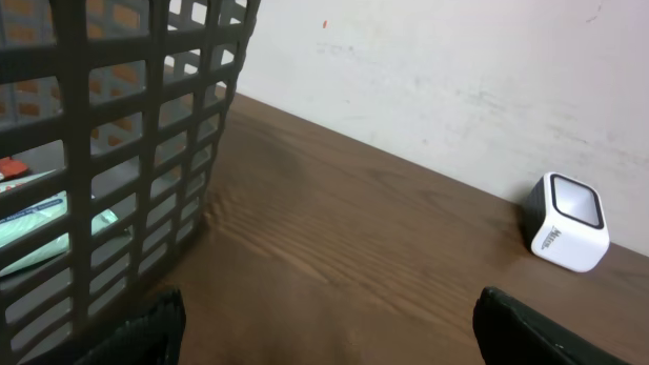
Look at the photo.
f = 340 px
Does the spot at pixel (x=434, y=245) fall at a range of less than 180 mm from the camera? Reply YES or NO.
NO

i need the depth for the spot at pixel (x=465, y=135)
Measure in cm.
Maybe 57.0 cm.

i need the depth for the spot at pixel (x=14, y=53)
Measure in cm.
9.5 cm.

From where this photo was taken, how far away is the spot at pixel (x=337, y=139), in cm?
That's 60.3 cm.

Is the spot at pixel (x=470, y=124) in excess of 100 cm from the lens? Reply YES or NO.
NO

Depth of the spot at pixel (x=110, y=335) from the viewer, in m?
The spot at pixel (x=110, y=335) sits about 0.068 m away.

